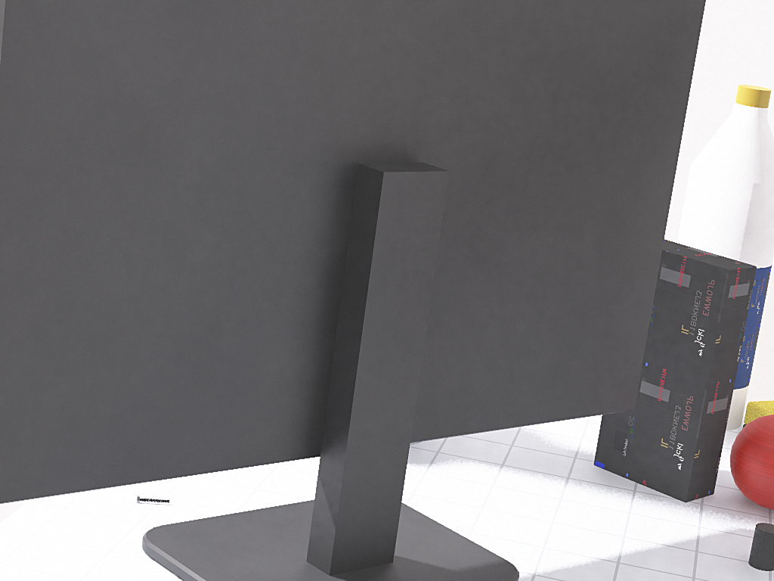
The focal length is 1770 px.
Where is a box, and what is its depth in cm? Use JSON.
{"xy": [682, 377], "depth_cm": 141.2}
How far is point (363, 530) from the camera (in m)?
1.168
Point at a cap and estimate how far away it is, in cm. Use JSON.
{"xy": [763, 548], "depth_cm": 129.6}
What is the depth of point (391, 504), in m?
1.178
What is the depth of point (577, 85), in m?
1.223
